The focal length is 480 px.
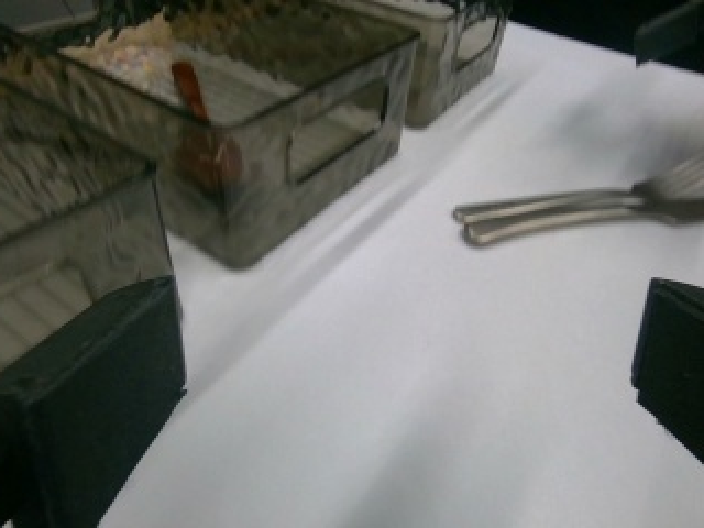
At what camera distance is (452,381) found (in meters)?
0.198

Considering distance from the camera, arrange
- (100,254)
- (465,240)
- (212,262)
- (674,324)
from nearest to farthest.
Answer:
(674,324) → (100,254) → (212,262) → (465,240)

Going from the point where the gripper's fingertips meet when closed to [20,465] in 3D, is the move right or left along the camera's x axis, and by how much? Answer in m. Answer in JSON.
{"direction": "left", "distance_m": 0.051}

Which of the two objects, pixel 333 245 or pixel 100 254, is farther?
pixel 333 245

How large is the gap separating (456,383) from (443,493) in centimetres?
4.5

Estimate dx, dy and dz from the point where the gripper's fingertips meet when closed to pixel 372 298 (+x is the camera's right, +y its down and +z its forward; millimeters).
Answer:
(-3, 9, 113)

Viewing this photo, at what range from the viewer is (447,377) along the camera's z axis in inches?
7.82

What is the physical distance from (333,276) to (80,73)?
0.464ft

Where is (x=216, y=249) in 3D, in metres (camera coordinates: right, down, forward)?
(-0.064, -0.007, 0.228)

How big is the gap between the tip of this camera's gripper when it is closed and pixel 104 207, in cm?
9.7

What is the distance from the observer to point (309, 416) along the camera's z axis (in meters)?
0.182

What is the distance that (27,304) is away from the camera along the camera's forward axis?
14.6cm

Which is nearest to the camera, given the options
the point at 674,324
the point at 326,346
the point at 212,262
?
the point at 674,324

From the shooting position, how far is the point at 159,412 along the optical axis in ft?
0.266

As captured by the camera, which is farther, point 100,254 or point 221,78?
point 221,78

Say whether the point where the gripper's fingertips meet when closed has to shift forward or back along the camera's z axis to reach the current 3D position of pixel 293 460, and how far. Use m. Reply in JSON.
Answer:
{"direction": "forward", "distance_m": 0.056}

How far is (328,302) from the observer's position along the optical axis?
0.222 m

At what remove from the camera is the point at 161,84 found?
14.07 inches

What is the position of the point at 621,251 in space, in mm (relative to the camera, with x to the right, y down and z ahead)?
(152, -7, 264)

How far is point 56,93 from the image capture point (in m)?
0.231

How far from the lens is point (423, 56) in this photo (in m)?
0.305

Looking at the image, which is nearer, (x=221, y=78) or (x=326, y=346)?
(x=326, y=346)

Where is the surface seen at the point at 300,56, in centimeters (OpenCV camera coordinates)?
(-3.5, -14.3, 32.9)

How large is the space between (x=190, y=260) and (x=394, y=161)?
14.6 cm

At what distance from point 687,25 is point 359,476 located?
333mm

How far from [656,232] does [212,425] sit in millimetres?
267

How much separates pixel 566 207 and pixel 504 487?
17.7 cm
